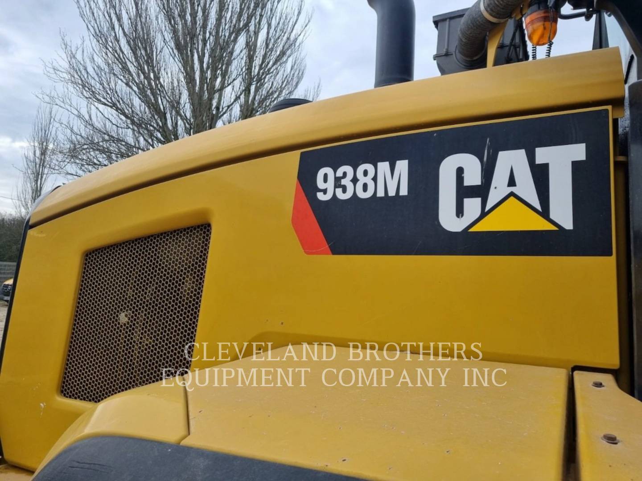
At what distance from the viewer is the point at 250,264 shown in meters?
1.22

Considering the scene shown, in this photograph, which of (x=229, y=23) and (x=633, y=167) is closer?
(x=633, y=167)

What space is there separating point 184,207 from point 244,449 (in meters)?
0.83

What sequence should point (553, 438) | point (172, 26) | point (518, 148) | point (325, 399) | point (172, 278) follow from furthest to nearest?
1. point (172, 26)
2. point (172, 278)
3. point (518, 148)
4. point (325, 399)
5. point (553, 438)

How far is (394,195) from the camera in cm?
108

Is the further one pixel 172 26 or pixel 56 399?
pixel 172 26

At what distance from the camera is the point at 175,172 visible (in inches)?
54.9

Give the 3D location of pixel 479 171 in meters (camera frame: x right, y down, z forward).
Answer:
(0.33, -0.14, 0.99)

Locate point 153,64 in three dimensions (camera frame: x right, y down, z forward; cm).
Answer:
(-291, -305, 824)

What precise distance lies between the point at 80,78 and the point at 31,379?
27.6 feet

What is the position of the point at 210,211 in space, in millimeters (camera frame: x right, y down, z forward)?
(-304, -79, 1308)

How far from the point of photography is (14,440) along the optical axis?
5.08ft

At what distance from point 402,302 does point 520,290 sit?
0.24 m

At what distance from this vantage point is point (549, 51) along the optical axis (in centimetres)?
129

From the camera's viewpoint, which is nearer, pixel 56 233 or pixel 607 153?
pixel 607 153

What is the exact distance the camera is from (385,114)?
1.14 metres

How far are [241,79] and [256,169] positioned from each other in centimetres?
797

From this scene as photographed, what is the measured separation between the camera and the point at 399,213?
1059mm

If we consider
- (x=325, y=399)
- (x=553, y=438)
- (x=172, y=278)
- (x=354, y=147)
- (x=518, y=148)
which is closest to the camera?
(x=553, y=438)

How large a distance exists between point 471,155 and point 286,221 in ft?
1.54

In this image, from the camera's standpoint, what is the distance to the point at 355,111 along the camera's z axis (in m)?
1.19

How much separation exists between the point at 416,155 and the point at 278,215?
0.38 meters

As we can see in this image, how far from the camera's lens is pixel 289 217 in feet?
3.91
